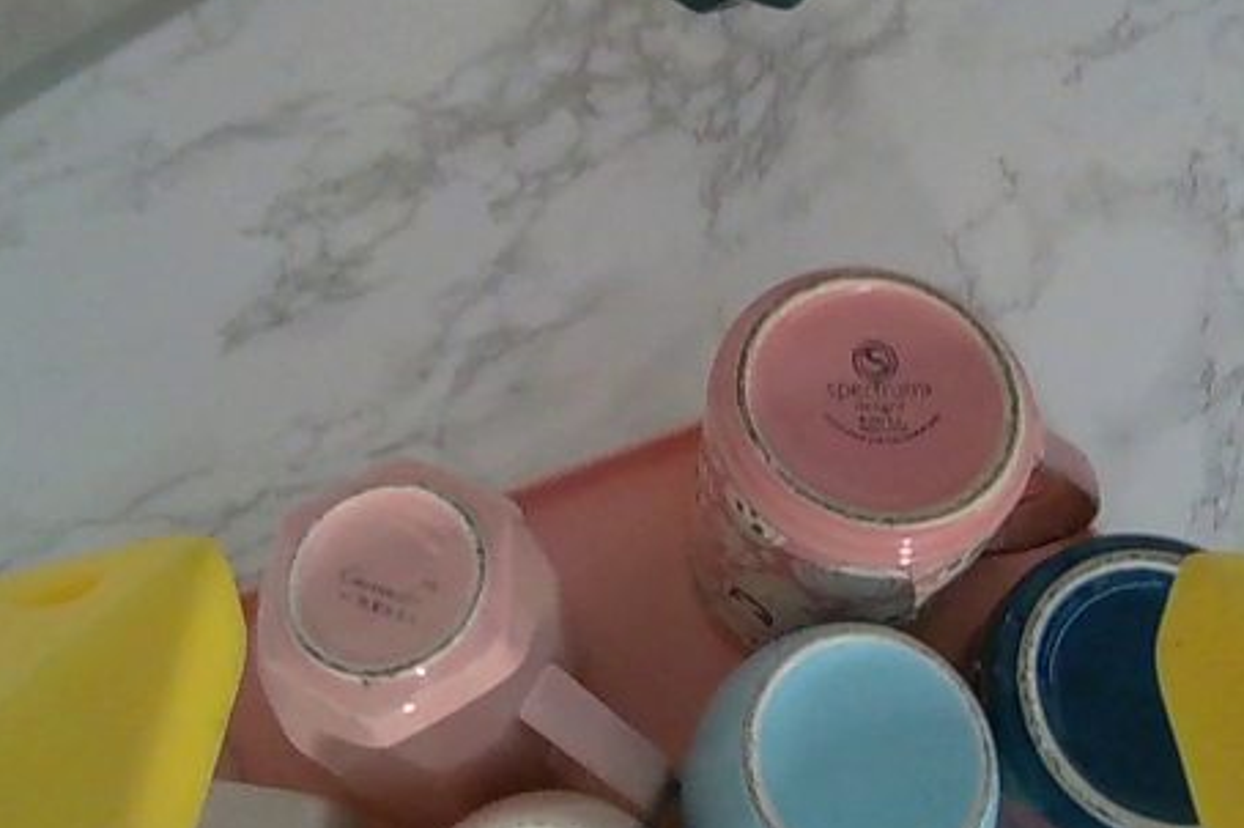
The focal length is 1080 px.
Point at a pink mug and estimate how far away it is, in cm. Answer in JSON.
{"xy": [412, 651], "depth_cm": 24.0}
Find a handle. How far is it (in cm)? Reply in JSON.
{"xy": [560, 711], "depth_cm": 26.6}
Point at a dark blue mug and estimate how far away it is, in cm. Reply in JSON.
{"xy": [1100, 823], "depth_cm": 25.0}
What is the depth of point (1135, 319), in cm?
43.7
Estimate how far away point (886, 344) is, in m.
0.288
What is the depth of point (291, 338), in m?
0.413
